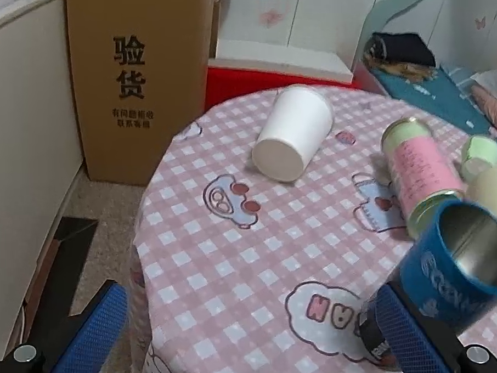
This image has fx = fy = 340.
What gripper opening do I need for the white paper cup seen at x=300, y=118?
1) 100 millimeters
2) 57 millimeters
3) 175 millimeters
2)
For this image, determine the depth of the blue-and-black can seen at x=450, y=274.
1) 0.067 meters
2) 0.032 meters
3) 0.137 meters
3)
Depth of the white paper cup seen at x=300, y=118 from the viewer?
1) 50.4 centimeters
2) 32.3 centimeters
2)
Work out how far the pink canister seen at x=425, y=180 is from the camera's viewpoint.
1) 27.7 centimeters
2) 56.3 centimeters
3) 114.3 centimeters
1)
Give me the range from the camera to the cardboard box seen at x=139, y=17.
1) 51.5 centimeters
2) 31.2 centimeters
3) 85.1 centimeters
3)
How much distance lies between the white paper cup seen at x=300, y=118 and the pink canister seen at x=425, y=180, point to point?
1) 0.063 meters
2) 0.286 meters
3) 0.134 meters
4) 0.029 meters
3)
